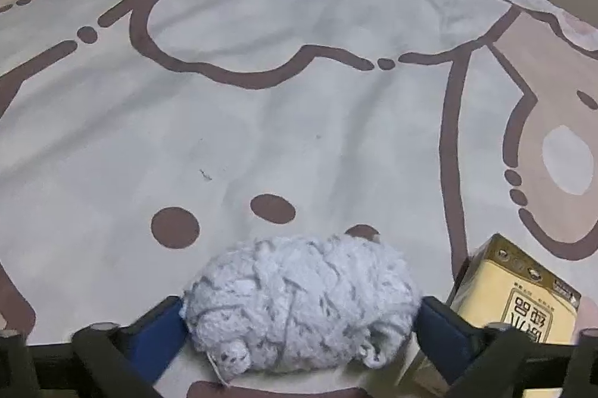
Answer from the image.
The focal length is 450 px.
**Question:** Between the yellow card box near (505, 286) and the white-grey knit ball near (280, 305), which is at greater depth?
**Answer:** yellow card box

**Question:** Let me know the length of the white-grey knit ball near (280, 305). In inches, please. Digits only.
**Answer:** 3.1

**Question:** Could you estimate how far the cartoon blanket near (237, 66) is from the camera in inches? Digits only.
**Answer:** 9.6

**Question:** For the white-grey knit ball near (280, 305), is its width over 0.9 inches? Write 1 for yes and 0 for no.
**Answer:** 1

